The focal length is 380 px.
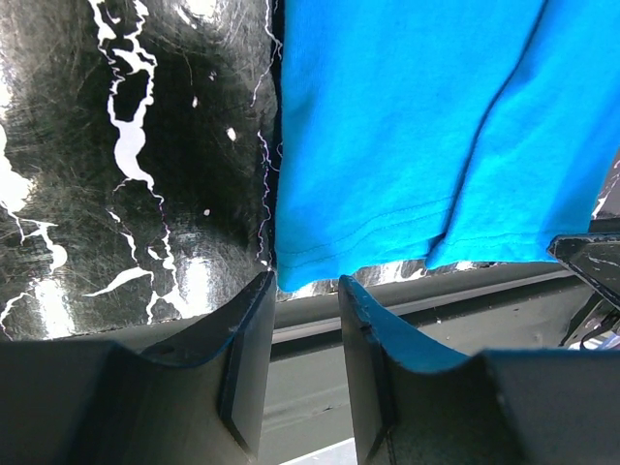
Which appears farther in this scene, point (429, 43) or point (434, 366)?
point (429, 43)

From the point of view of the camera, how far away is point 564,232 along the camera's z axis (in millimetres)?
218

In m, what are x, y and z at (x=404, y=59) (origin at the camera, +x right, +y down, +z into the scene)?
(0.031, -0.060, 0.127)

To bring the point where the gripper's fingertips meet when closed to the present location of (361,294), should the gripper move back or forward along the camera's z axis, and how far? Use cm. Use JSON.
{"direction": "back", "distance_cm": 3.0}

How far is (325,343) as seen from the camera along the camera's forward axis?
0.215 metres

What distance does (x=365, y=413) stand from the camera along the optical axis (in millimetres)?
95

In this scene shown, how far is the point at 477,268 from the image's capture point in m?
0.243

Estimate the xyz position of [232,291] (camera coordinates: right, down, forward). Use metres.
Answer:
(-0.034, 0.023, 0.161)

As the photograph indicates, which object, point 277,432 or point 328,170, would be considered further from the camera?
point 277,432

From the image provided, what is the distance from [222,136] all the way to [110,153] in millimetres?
33

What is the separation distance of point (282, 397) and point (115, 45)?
195 millimetres

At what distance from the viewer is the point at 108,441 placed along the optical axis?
0.128 feet

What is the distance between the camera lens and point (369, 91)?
0.128m

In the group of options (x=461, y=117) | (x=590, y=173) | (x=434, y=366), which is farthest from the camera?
(x=590, y=173)

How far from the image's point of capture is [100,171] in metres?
0.112

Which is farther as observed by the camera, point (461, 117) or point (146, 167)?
point (461, 117)

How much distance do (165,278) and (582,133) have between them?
0.206 metres

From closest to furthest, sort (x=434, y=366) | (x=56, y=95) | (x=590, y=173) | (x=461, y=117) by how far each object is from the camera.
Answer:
(x=434, y=366) < (x=56, y=95) < (x=461, y=117) < (x=590, y=173)

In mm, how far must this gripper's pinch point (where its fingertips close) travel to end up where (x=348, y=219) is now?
31

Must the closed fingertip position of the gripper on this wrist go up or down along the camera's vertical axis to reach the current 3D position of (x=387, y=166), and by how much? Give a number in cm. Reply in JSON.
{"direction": "up", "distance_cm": 4.7}

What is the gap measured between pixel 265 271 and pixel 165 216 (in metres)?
0.045

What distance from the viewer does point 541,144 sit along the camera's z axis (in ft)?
0.579

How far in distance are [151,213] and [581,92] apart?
0.191 metres

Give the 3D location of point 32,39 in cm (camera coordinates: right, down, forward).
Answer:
(-6.7, -4.7, 8.9)

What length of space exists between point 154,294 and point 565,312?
0.358 meters

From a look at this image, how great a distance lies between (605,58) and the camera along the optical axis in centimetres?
16.5

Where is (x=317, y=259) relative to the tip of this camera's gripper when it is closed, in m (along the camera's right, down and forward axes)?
(0.004, -0.010, 0.008)
